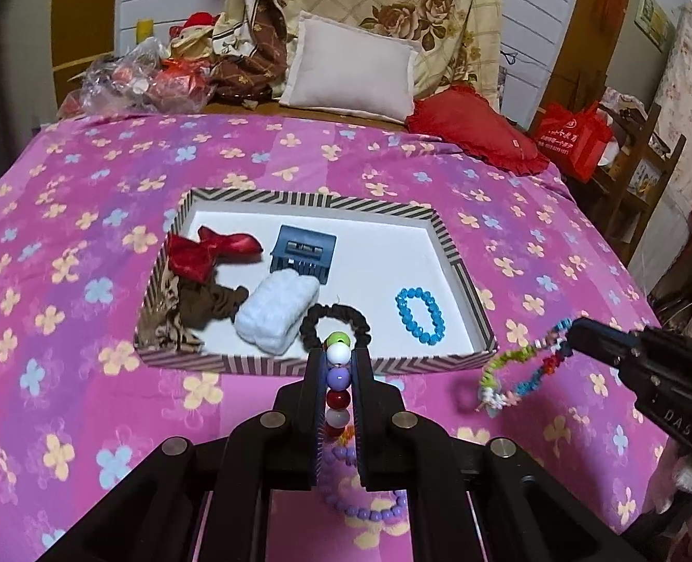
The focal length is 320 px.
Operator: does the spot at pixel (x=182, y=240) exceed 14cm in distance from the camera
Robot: yes
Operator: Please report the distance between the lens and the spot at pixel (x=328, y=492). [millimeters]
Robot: 205
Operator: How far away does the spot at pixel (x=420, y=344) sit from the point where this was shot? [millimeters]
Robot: 314
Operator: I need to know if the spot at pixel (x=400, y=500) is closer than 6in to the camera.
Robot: no
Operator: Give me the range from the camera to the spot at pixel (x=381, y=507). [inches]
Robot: 8.0
